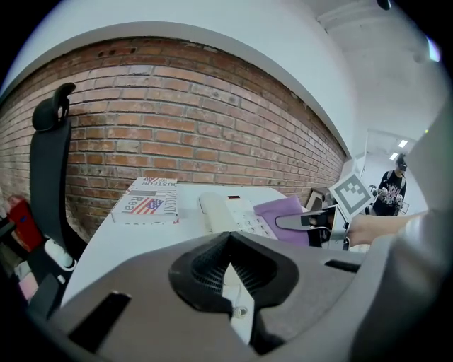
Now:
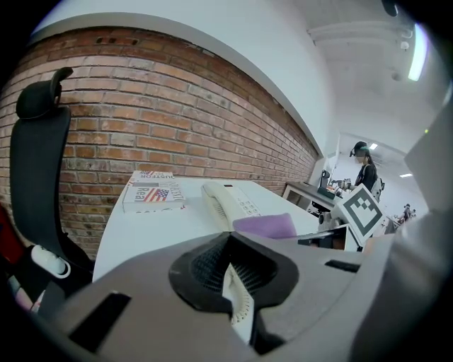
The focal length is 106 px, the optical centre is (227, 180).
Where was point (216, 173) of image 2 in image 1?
[229, 179]
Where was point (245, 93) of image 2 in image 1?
[258, 88]
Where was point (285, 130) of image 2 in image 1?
[308, 128]
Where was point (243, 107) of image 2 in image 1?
[257, 103]
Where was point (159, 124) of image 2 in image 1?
[163, 129]
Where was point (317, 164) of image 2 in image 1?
[345, 166]
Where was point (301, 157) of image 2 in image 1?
[328, 159]
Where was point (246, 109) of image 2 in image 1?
[260, 106]
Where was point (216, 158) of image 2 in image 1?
[228, 162]
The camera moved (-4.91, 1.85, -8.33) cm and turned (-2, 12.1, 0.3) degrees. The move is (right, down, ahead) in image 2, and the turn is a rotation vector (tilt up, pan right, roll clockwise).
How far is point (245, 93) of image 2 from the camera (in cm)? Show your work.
In image 1: (258, 88)
Lens distortion: too large to triangulate
Depth by eye: about 56.6 cm
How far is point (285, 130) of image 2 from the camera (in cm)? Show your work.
In image 1: (308, 128)
Lens distortion: too large to triangulate
Depth by eye: about 92.4 cm
